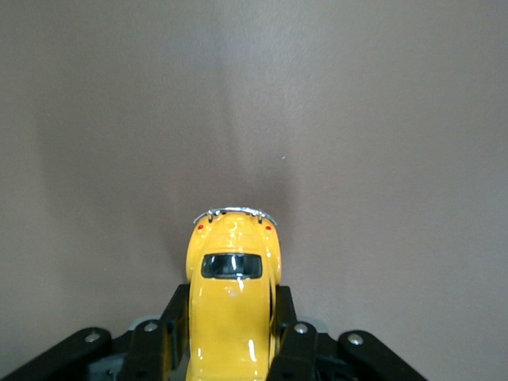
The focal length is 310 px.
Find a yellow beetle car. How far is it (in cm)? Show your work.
Pixel: (233, 252)
Edges: (190, 294), (275, 294)
Size in the image = 275 - 190 = 85 px
Real size: about 3.9 cm
Distance from the camera = focal length * real size / size in the image = 310 * 3.9 / 85 = 14.2 cm
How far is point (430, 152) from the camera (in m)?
0.186
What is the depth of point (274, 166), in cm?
18.1
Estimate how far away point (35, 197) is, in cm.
17.5
